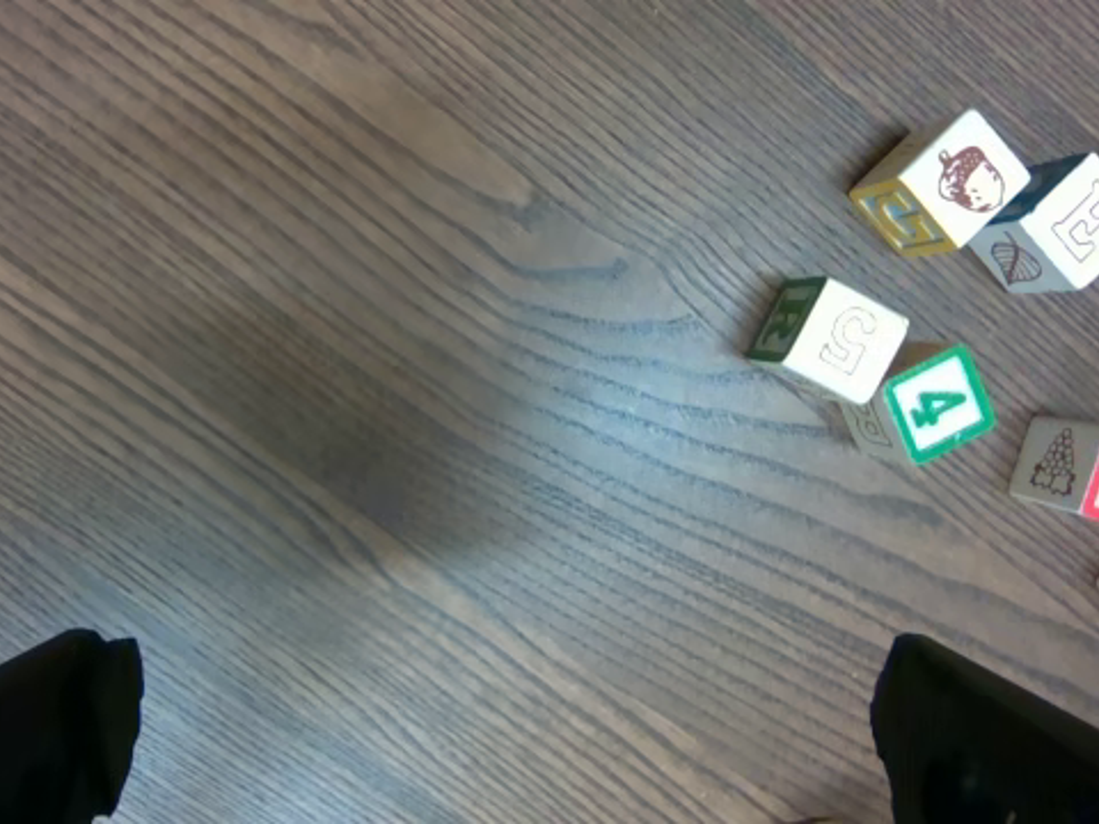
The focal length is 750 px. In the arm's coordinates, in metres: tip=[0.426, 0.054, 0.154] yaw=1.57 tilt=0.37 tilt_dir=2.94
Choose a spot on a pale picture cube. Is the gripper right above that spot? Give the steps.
Pale picture cube: at (1074, 220)
Spot straight below the gripper: (439, 471)
Error right in the picture ≈ 0.192 m
Error up in the picture ≈ 0.083 m
Picture right, in the arm's axes = (cos(yaw), sin(yaw)) = (cos(1.57), sin(1.57)) = (0.001, 1.000)
Picture up, in the arm's axes = (-sin(yaw), cos(yaw)) = (-1.000, 0.001)
Move = error right × picture right + error up × picture up = 0.192 × (0.001, 1.000) + 0.083 × (-1.000, 0.001) = (-0.083, 0.192) m
Goal = tip + move = (0.426, 0.054) + (-0.083, 0.192) = (0.343, 0.246) m
Length of the move = √((-0.083)² + 0.192²) = 0.209 m
Lined up (within 0.02 m)? 0.209 ≥ 0.02, so no
